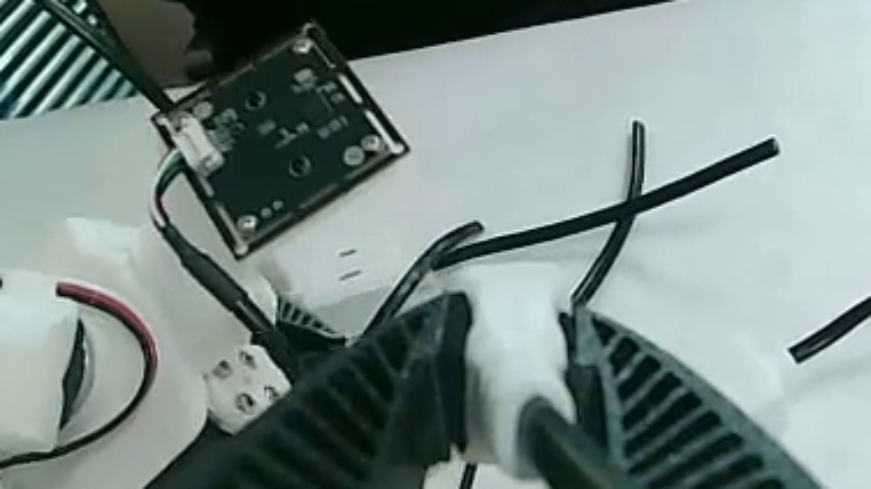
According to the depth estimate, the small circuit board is 20.8 centimetres from the camera.
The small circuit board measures 3.9 centimetres across.
